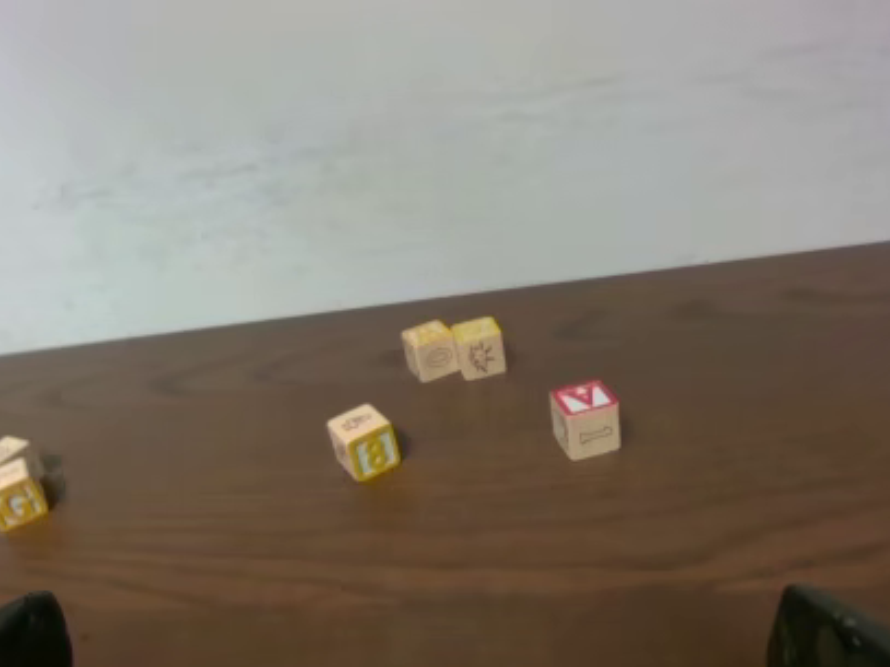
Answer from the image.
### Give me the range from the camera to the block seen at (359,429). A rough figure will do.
Approx. 0.41 metres

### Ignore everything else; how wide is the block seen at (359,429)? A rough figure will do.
Approx. 0.04 metres

